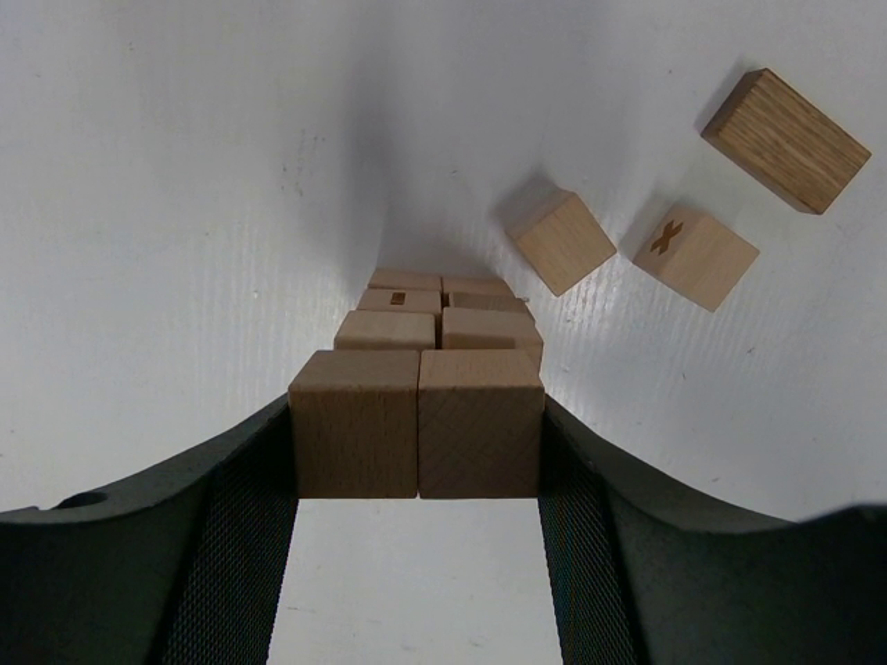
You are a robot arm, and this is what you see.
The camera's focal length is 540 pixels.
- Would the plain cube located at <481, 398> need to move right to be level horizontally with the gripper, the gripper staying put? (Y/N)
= N.
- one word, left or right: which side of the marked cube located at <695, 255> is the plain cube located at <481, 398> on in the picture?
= left
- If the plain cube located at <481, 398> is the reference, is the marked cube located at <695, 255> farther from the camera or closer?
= farther
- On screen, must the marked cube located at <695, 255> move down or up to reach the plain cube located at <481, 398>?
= down
